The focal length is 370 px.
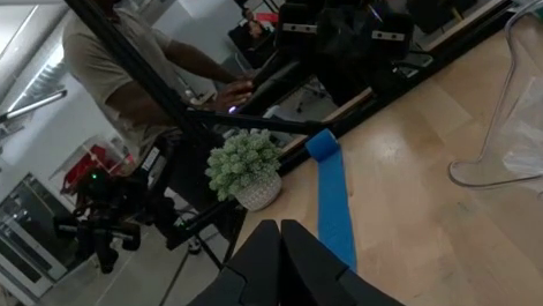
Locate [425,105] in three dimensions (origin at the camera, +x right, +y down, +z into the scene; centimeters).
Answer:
(24.2, -7.4, 61.4)

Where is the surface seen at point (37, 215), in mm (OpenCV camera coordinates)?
(-3215, 850, 4766)

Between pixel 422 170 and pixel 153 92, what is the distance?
1.759ft

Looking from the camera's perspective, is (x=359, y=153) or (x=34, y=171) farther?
(x=34, y=171)

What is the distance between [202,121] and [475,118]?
1.654ft

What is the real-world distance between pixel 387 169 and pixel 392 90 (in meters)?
0.250

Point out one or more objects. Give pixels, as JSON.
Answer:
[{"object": "person", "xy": [96, 57]}]

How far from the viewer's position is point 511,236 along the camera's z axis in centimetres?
31.1

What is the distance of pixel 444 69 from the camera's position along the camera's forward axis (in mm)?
682

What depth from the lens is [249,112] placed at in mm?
1233

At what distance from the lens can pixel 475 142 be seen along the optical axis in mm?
447

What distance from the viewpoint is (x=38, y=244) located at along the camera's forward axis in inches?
186.12

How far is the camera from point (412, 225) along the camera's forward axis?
1.313ft

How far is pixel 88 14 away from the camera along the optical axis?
2.311 ft

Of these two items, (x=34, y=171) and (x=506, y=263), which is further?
(x=34, y=171)

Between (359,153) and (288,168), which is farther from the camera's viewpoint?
(288,168)

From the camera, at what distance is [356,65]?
0.712 m

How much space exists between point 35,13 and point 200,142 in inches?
184.93
